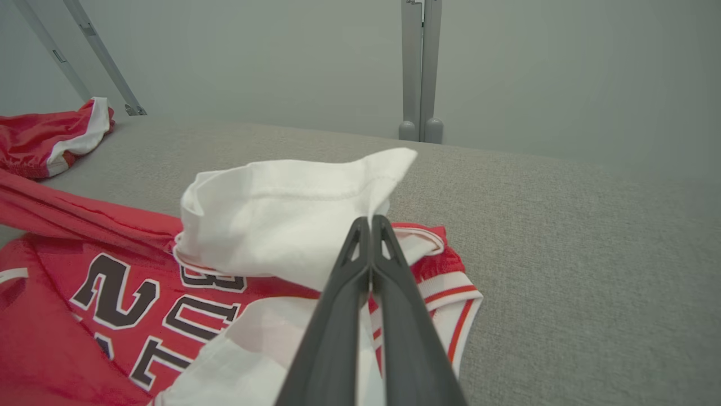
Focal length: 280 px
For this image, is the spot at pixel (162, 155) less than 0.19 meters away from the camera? no
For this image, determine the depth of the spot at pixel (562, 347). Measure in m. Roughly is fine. approx. 0.15 meters
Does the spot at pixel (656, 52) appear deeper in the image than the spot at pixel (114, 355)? yes
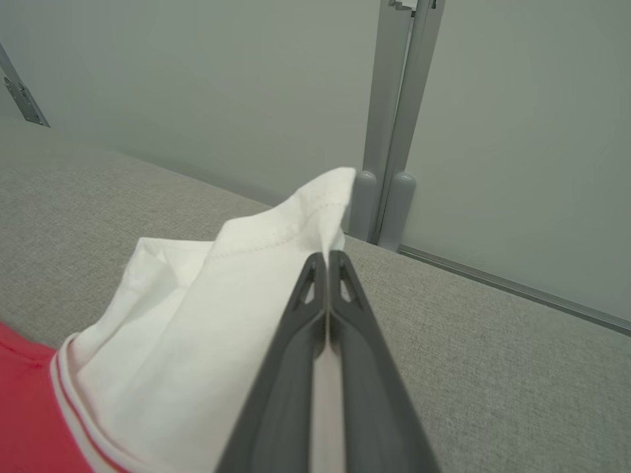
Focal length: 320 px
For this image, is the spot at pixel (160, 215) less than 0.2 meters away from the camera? no
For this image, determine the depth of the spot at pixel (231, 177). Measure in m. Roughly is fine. approx. 0.68 meters
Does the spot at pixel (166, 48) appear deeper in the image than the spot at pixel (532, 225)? yes
